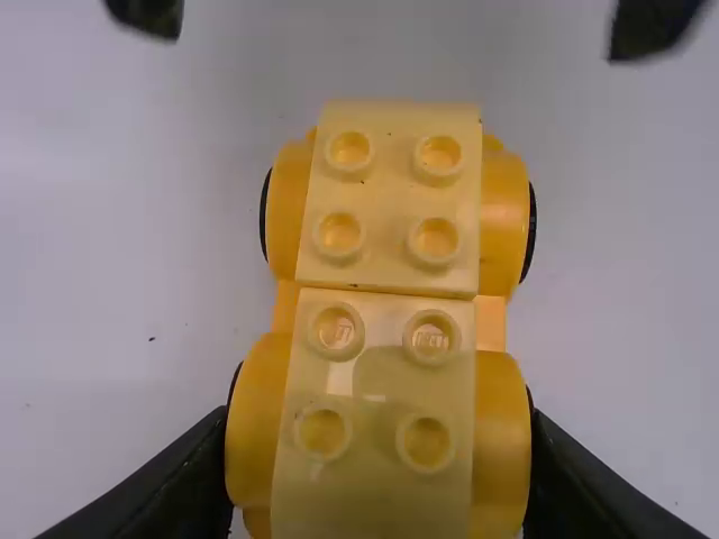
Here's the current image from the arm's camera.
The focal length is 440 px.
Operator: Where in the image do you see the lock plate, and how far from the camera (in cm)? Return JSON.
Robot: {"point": null, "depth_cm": null}
Operator: Estimate the distance from the camera to the car near (x=388, y=258). (Unit: cm) Return JSON.
Robot: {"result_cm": 7.4}
